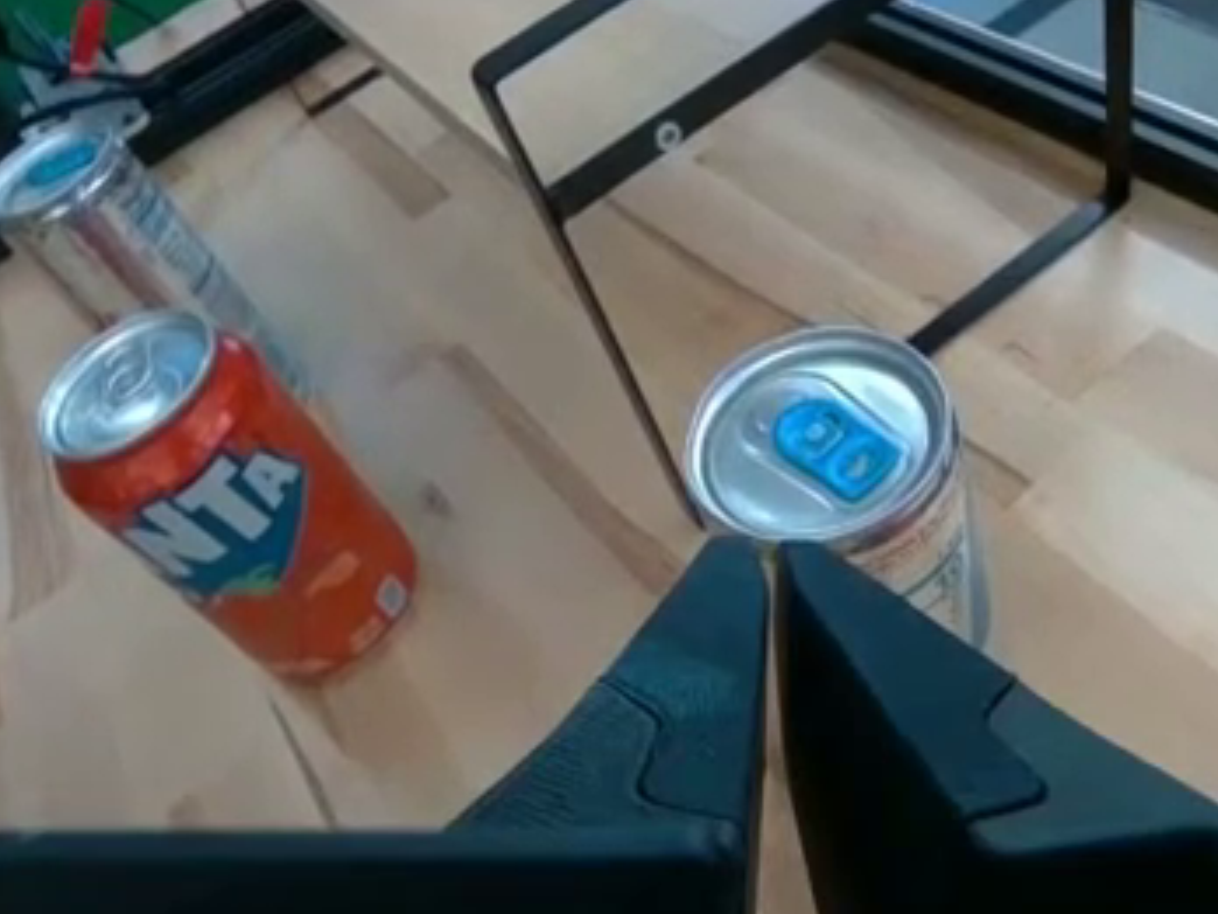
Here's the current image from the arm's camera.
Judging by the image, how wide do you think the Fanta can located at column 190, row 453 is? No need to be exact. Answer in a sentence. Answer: The true width of the Fanta can located at column 190, row 453 is 60 mm.
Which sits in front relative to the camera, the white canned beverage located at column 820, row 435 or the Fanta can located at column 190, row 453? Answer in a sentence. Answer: In the comparison between the white canned beverage located at column 820, row 435 and the Fanta can located at column 190, row 453, the closer to the camera is the white canned beverage.
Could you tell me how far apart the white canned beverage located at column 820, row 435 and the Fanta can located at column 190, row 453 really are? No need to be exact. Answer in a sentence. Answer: The straight-line distance between the white canned beverage located at column 820, row 435 and the Fanta can located at column 190, row 453 is 182 mm.
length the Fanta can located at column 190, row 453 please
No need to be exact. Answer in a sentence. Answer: The span of the Fanta can located at column 190, row 453 along its longest direction is 127 mm.
